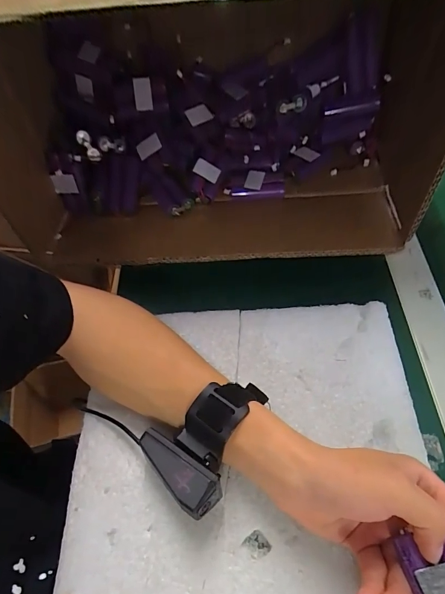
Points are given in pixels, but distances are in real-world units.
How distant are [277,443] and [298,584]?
101 millimetres

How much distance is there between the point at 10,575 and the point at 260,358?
255mm

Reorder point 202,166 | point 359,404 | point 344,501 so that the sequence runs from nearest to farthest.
point 344,501 < point 359,404 < point 202,166

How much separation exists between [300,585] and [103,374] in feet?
0.686

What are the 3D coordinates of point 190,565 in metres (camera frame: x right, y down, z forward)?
(-0.023, 0.190, 0.203)

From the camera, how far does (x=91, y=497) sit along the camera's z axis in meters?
0.238

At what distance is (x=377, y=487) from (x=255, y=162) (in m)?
0.414

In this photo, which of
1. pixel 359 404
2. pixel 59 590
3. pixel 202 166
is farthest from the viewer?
pixel 202 166

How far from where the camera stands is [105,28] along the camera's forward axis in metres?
0.461

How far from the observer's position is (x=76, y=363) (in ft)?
0.894

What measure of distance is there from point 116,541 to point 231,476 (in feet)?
0.318

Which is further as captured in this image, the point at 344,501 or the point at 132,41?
the point at 132,41

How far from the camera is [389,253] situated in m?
0.399

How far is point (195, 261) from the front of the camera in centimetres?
41.2

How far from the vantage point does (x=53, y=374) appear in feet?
2.965

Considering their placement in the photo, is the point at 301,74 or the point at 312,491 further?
the point at 301,74

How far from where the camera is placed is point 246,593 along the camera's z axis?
19.2cm

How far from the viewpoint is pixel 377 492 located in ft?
0.553

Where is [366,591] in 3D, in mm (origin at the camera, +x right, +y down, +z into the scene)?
(81, 165, 157)

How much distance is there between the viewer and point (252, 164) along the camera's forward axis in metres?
0.489

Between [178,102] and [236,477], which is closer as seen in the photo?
[236,477]

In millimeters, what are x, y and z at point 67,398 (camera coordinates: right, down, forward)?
(-438, 299, 931)

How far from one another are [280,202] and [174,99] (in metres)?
0.167
